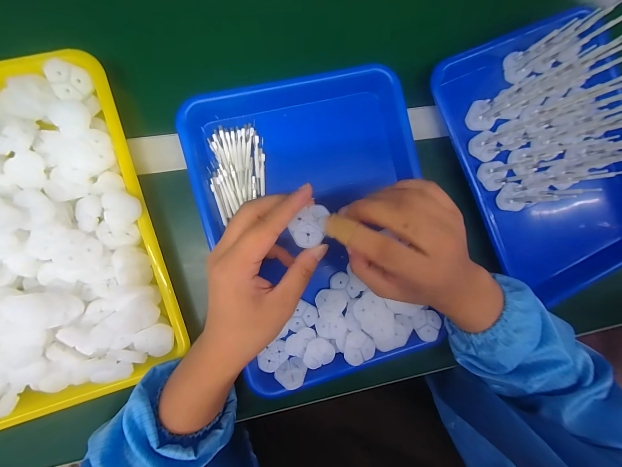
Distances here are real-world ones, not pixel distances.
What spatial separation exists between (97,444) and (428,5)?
873 millimetres

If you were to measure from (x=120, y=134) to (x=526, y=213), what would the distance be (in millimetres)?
491

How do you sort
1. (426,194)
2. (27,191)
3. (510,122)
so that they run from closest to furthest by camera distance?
(426,194), (27,191), (510,122)

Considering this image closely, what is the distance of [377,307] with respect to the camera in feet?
1.001

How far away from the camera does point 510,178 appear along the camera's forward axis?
36.4 cm

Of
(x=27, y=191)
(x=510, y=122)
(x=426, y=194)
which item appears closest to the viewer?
(x=426, y=194)

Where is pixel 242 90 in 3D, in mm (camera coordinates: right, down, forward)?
(-77, -161, 309)

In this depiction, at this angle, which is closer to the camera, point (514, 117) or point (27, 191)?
point (27, 191)

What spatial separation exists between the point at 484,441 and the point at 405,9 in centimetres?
77.4

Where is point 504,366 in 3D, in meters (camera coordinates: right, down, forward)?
(0.196, 0.134, 0.275)

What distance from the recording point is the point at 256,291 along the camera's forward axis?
20.9 cm

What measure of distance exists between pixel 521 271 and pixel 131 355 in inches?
19.27

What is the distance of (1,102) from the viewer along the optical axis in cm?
26.9

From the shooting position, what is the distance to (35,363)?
0.850ft

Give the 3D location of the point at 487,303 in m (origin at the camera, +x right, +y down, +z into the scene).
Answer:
(0.171, 0.068, 0.264)

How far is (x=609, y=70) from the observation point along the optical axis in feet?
1.123

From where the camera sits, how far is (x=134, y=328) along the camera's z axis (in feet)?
0.896

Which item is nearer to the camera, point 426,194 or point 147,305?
point 426,194

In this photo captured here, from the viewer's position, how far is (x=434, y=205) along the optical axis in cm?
21.9

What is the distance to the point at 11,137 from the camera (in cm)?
25.4

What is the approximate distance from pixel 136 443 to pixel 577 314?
0.724 m

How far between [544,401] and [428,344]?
4.60 inches

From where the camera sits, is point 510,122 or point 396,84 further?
point 510,122
